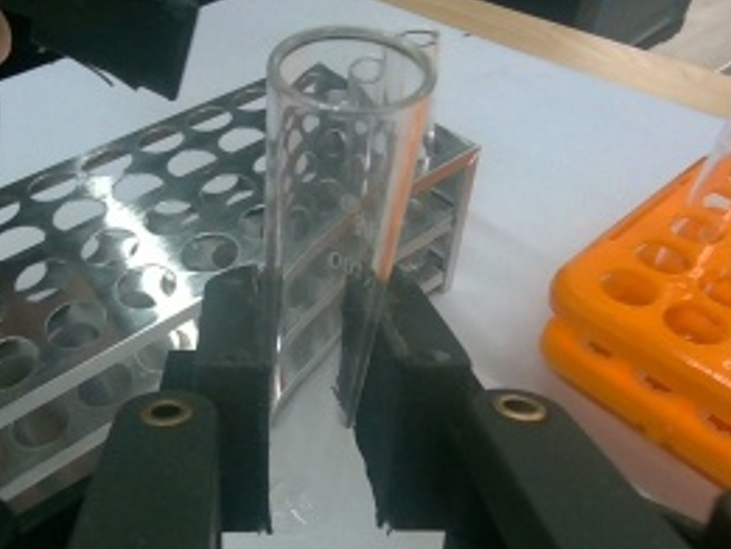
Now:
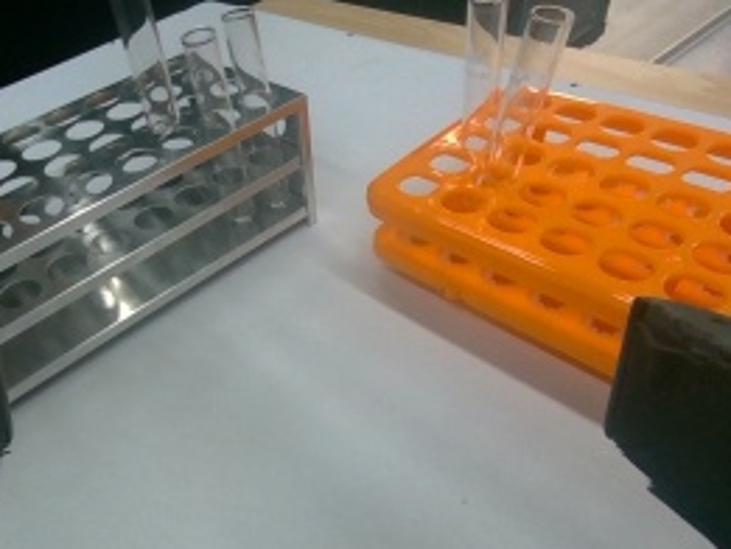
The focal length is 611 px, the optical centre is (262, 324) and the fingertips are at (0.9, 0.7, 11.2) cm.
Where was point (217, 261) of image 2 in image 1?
[333, 338]
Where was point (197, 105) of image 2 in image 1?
[343, 147]
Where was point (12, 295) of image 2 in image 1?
[94, 386]
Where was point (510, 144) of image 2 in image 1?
out of view
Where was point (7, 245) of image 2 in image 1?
[104, 341]
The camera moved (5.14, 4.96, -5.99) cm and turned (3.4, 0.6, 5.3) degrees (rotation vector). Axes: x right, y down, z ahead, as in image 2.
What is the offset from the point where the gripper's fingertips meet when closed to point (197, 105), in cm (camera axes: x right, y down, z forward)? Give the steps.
Match in image 1: (343, 147)
Lens distortion: small
With the camera's turn undone = (343, 147) rotated by (-3.4, -0.6, -5.3) degrees = (321, 180)
Shift in x = 321 - 197 = 124 px
Pixels from centre = 321 - 262 = 59 px
Depth = (focal length * move right - pixels from centre * move ahead) / shift = (611 * 5.14 - 59 * (-5.99)) / 124 = (3140.54 - (-353.41)) / 124 = 3493.95 / 124 = 28.2 cm
Right of the camera = (x - centre x) * depth / focal length = (197 - 262) * 28.2 / 611 = -3.0 cm
Down from the camera = (y - centre y) * depth / focal length = (105 - 324) * 28.2 / 611 = -10.1 cm
Offset = (right, down, depth) - fingertips = (-3.0, -10.1, 28.2) - (0.9, 0.7, 11.2) = (-3.9, -10.8, 17.0) cm
Is that point where the fingertips would close? no
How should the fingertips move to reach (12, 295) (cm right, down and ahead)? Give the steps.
Match in image 1: (94, 386)
Lens distortion: small
With the camera's turn undone = (94, 386) rotated by (-3.4, -0.6, -5.3) degrees = (94, 439)
Shift in y = 439 - 295 = 144 px
Pixels from centre = 439 - 324 = 115 px
Depth = (focal length * move down - pixels from centre * move ahead) / shift = (611 * 4.96 - 115 * (-5.99)) / 144 = (3030.56 - (-688.85)) / 144 = 3719.41 / 144 = 25.8 cm
Right of the camera = (x - centre x) * depth / focal length = (12 - 262) * 25.8 / 611 = -10.6 cm
Down from the camera = (y - centre y) * depth / focal length = (295 - 324) * 25.8 / 611 = -1.2 cm
Offset = (right, down, depth) - fingertips = (-10.6, -1.2, 25.8) - (0.9, 0.7, 11.2) = (-11.5, -1.9, 14.6) cm
Is that point where the fingertips would close? no
